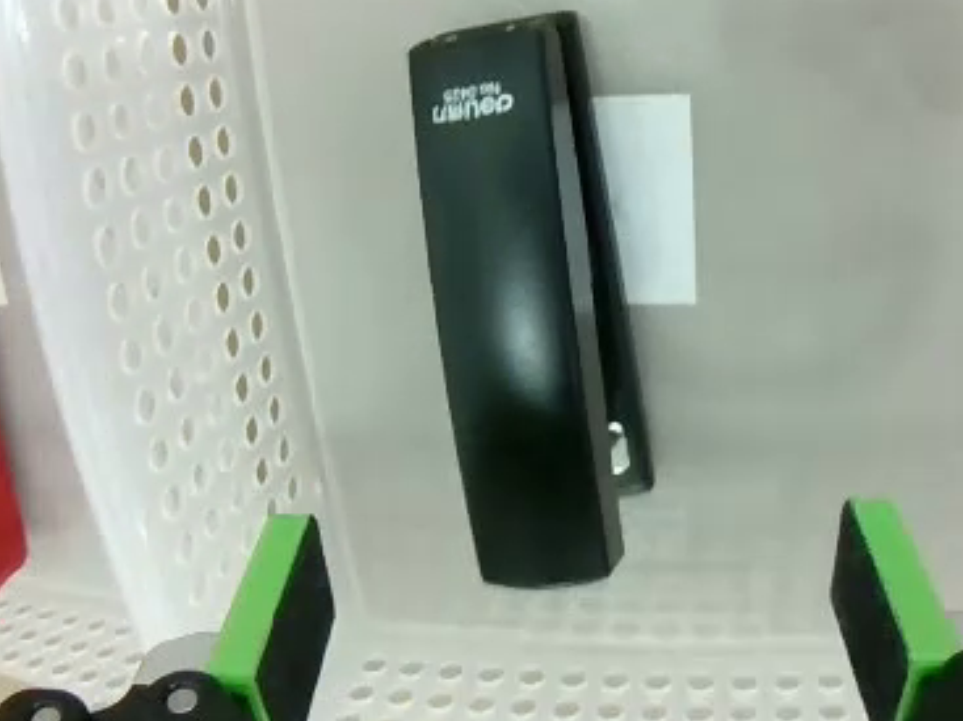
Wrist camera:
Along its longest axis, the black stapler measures 11 cm.
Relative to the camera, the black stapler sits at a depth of 18 cm.
